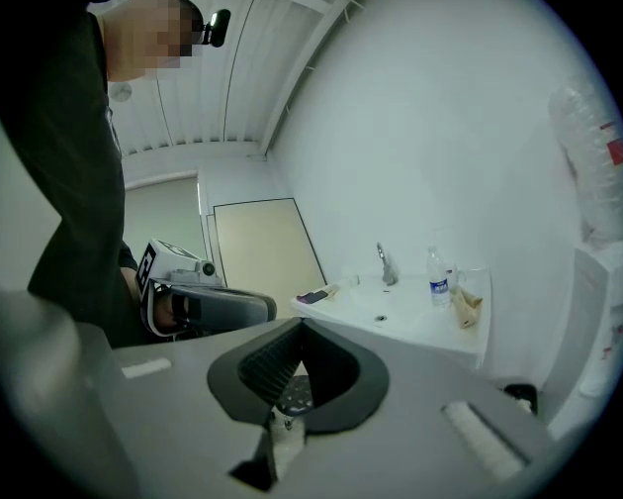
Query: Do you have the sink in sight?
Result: yes
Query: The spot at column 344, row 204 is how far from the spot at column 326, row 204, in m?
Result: 0.21 metres
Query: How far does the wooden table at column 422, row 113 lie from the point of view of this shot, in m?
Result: wooden table not found
